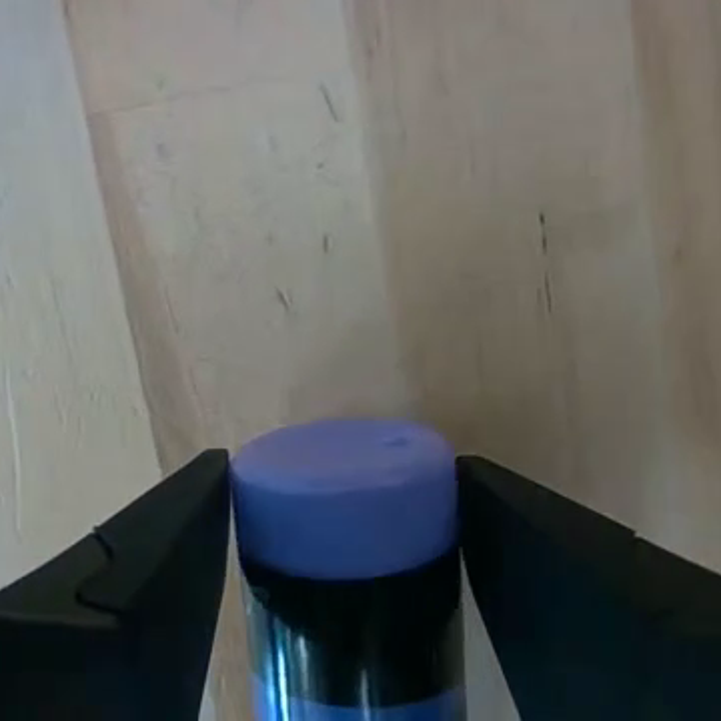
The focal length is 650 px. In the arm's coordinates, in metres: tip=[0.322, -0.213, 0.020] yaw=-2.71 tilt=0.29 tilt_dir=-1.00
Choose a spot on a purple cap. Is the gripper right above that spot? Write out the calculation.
Purple cap: pixel (341, 491)
Going straight down, the gripper lands at: (344, 479)
Gap right in the image ≈ -0.001 m
Gap up in the image ≈ 0.004 m
Image right, in the arm's axes = (cos(yaw), sin(yaw)) = (cos(-2.71), sin(-2.71)) = (-0.908, -0.418)
Image up, in the arm's axes = (-sin(yaw), cos(yaw)) = (0.418, -0.908)
Move = gap right × image right + gap up × image up = -0.001 × (-0.908, -0.418) + 0.004 × (0.418, -0.908) = (0.003, -0.003) m
Goal = tip + move = (0.322, -0.213) + (0.003, -0.003) = (0.325, -0.216) m
Length of the move = √(0.003² + (-0.003)²) = 0.004 m
Lined up (within 0.02 m)? 0.004 < 0.02, so yes
